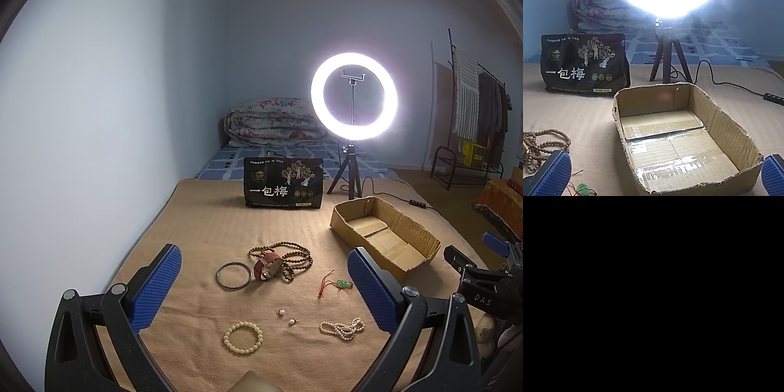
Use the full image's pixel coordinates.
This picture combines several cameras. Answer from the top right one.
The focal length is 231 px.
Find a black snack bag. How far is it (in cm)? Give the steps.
Pixel: (586, 64)
Opposite edges: (584, 94), (585, 33)
Size in the image = √((585 - 584)² + (94 - 33)²) = 61 px
Physical size ≈ 15.2 cm
Distance = focal length × physical size / size in the image = 231 × 15.2 / 61 = 57.6 cm
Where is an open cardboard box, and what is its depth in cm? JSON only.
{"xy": [737, 136], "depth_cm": 34.7}
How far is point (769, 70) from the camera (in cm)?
74.4
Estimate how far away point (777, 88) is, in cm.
62.8
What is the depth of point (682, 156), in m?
0.368
